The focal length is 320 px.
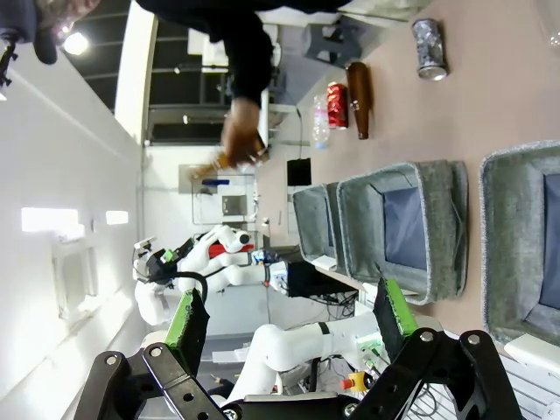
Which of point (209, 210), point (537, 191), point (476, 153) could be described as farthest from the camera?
point (209, 210)

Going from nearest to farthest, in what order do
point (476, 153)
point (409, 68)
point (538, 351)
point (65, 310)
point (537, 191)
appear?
point (538, 351) → point (537, 191) → point (476, 153) → point (409, 68) → point (65, 310)

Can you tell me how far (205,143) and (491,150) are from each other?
572.8cm

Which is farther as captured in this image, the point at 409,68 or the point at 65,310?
the point at 65,310

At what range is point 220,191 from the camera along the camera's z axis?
5713 millimetres

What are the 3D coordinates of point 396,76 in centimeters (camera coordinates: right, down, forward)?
(24.6, -29.5, 60.0)

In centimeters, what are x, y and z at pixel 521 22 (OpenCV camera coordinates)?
(32.5, -26.2, 28.0)

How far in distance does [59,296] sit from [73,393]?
83.0 cm

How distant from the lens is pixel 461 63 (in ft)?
1.363

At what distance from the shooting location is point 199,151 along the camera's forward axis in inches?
222.46

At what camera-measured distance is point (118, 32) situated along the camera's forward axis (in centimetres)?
475.0

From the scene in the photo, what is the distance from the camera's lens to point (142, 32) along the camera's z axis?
16.023ft

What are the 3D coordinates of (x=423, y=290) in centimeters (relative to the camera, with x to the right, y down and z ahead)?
(25.8, 13.3, 52.5)

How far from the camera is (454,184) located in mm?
450

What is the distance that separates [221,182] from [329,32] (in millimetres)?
3723

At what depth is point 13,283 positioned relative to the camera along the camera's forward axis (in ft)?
4.764

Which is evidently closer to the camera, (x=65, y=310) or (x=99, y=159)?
(x=65, y=310)

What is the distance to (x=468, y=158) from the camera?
1.424 feet

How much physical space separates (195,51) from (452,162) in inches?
246.30

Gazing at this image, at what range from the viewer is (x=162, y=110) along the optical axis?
5495 mm

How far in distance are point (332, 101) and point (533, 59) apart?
598 millimetres

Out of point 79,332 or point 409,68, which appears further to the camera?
point 79,332

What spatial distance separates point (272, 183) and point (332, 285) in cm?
82.8
